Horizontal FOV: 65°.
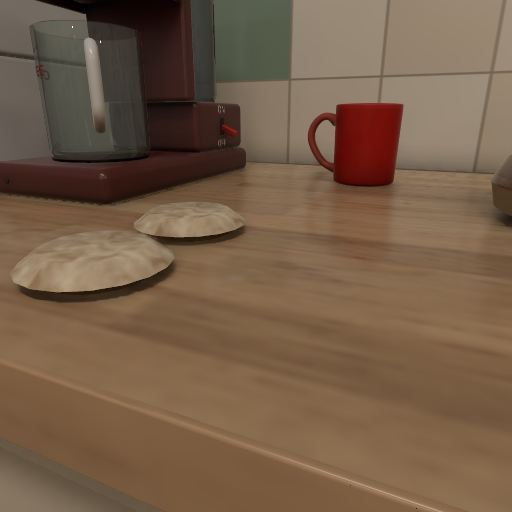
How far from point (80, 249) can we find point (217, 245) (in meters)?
0.089

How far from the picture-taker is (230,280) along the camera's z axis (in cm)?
21.3

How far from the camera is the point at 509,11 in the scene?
537mm

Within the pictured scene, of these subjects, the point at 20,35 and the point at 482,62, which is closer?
the point at 482,62

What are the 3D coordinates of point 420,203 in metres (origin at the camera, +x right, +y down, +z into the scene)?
(0.164, -0.052, 0.400)

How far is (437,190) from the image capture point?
469 millimetres

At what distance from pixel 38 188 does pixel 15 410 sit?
12.53 inches

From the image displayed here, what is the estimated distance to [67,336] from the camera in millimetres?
159

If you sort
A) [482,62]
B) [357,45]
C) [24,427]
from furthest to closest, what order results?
[357,45]
[482,62]
[24,427]

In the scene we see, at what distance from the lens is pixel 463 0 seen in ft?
1.813

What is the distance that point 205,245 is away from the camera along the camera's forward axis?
270 mm

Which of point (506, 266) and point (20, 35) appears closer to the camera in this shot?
point (506, 266)

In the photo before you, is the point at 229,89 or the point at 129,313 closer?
the point at 129,313

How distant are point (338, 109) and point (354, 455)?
45.1 centimetres

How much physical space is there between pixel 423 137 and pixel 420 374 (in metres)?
0.575

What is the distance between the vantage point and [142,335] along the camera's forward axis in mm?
160

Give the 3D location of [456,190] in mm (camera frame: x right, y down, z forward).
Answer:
(235, -77, 469)

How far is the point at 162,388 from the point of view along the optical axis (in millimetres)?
129

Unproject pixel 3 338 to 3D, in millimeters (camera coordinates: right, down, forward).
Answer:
(-99, 32, 158)

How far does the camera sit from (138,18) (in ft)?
1.596

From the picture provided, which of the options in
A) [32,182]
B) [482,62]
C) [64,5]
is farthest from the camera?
[482,62]

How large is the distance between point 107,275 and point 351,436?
0.132 meters
